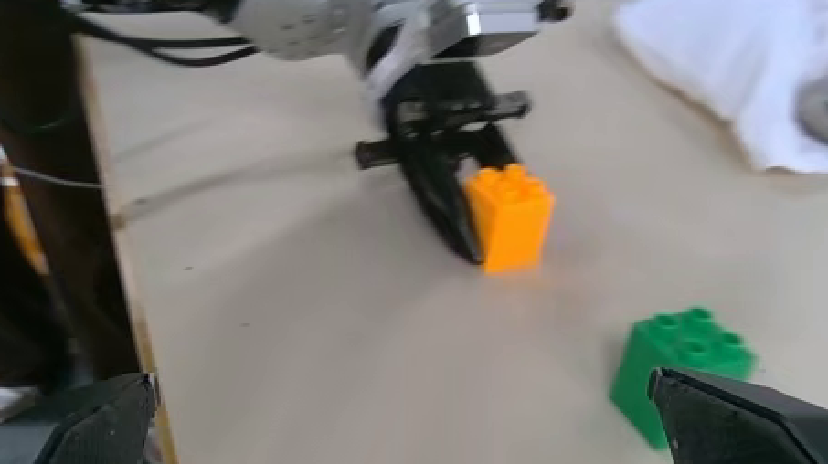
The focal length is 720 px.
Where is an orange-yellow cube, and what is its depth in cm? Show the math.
Position in the image: (514, 205)
Edge pixels: (504, 168), (525, 266)
Size in pixels = √((525 − 504)² + (266 − 168)²) = 100 px
True size ≈ 4.9 cm
Depth = focal length × true size / size in pixels = 720 × 4.9 / 100 = 35.3 cm
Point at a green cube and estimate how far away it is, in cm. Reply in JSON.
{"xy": [688, 338], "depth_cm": 26.8}
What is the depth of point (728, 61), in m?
0.52
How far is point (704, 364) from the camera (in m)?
0.26
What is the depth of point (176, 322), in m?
0.32
